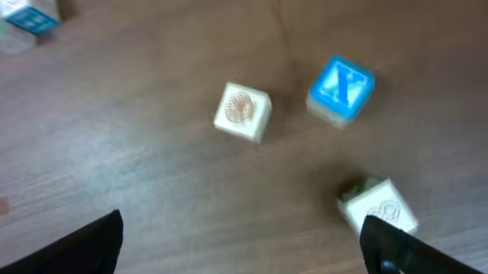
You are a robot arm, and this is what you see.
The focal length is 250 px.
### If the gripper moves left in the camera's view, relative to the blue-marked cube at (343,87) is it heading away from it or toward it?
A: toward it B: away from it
B: away from it

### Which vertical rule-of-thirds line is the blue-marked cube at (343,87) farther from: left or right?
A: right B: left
B: left

